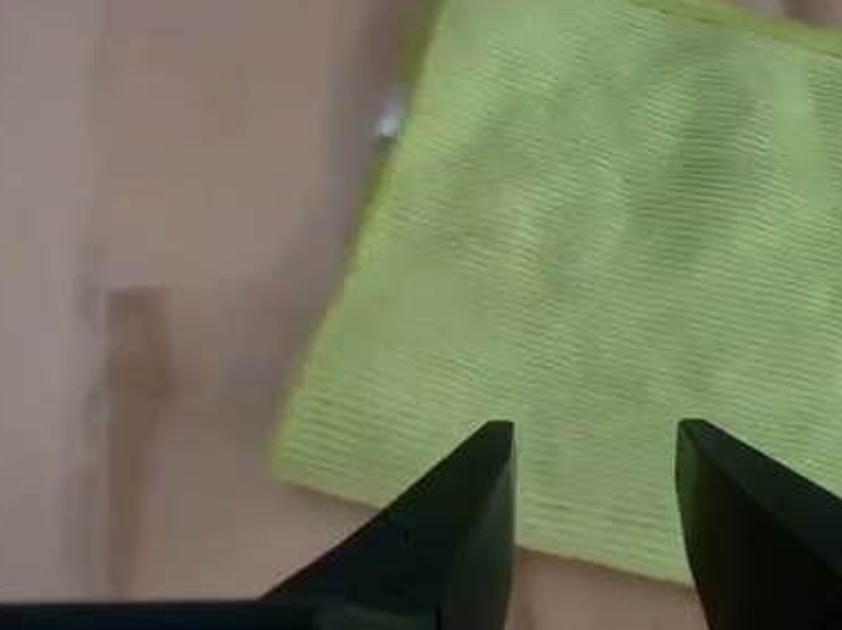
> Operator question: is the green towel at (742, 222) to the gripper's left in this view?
Nope.
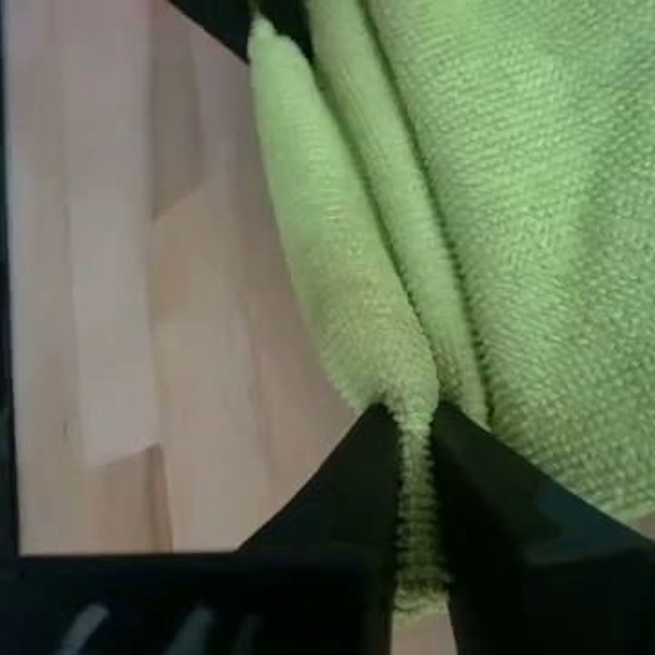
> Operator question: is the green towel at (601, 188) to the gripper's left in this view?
Nope.
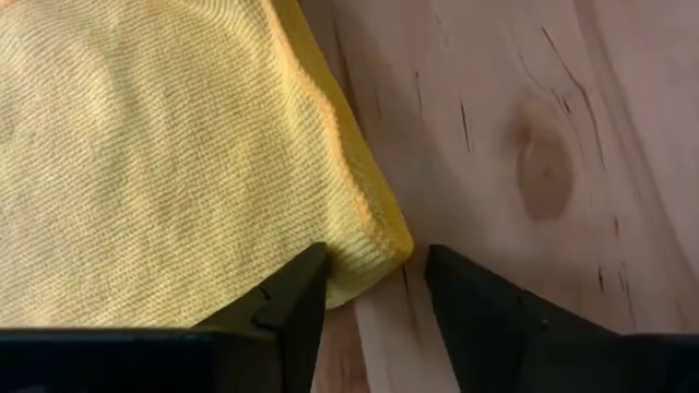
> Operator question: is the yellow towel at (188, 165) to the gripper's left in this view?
Yep.
